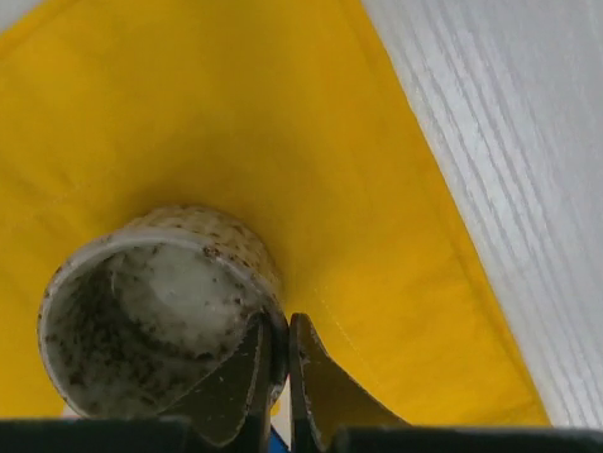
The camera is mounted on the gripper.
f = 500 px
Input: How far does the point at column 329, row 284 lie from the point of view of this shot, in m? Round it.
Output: Its depth is about 0.17 m.
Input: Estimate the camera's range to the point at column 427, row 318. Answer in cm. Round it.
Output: I'd estimate 17 cm.
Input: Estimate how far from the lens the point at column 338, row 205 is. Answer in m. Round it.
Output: Roughly 0.16 m.
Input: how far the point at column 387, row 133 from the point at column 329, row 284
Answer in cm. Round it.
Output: Approximately 5 cm.
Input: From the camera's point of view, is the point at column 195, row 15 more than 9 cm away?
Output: yes
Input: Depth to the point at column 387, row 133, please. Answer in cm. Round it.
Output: 15 cm from the camera.
